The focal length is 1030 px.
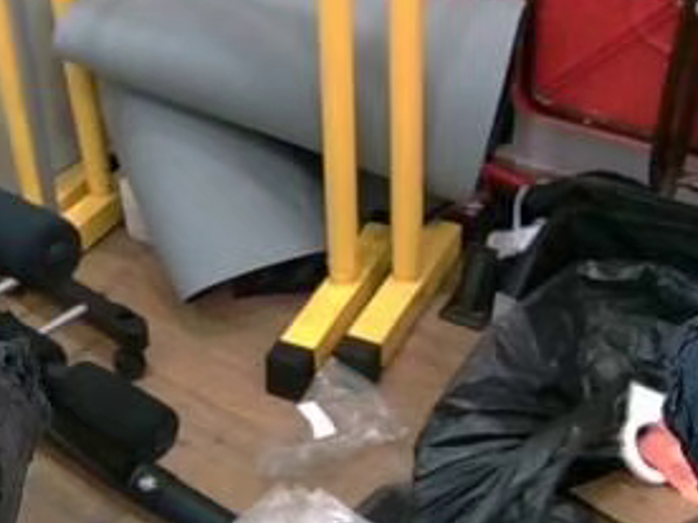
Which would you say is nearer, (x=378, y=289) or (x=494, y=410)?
(x=494, y=410)

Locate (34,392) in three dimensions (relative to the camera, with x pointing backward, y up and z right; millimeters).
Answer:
(-103, -13, -32)

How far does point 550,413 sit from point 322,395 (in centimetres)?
34.9

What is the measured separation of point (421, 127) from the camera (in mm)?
1256

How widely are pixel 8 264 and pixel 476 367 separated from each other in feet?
1.424

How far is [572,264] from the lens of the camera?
1.085 meters

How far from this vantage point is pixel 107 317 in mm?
1302

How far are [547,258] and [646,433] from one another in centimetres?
19.3

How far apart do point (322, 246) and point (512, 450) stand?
557mm

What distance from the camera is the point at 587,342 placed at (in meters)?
1.052

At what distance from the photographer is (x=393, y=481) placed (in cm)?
117.8

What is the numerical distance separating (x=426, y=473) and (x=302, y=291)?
58.4 centimetres

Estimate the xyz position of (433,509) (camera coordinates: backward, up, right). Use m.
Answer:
(-0.893, -0.208, 0.070)

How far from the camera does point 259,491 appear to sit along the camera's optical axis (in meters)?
1.165

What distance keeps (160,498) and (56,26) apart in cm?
63.5

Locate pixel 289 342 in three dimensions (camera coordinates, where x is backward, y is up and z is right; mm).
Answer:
(-1286, -100, -75)

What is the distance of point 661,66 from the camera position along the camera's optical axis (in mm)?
1308

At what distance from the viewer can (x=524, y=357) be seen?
98.2 centimetres

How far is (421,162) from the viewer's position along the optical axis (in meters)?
1.292
